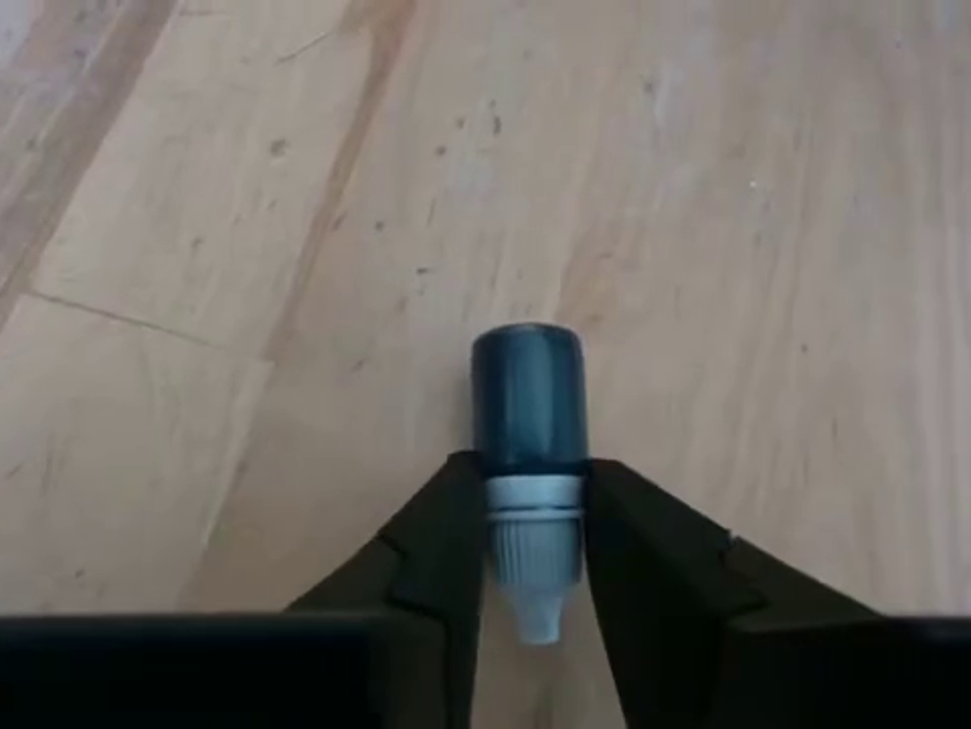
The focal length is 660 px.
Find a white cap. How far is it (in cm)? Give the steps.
Pixel: (533, 503)
Edges: (534, 476), (534, 642)
Span in pixels = 642 - 476 = 166 px
True span ~ 2.5 cm
Distance from the camera = focal length * true span / span in pixels = 660 * 2.5 / 166 = 9.9 cm
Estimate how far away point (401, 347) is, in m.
0.122
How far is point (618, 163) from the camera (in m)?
0.139
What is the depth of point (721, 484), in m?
0.120
